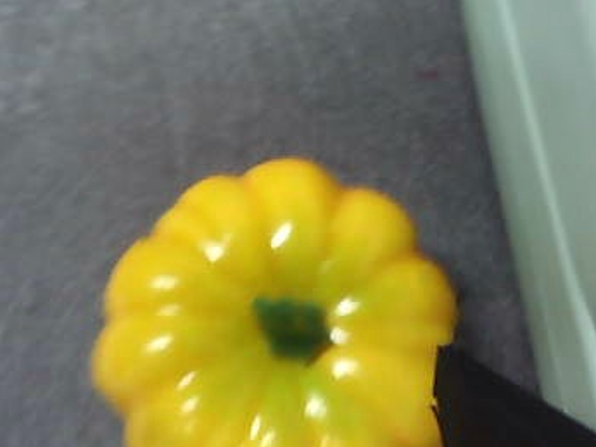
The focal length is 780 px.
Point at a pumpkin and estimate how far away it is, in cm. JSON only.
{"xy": [275, 337], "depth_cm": 15.6}
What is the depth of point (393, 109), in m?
0.23
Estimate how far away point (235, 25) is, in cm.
24.2
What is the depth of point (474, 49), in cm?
20.0
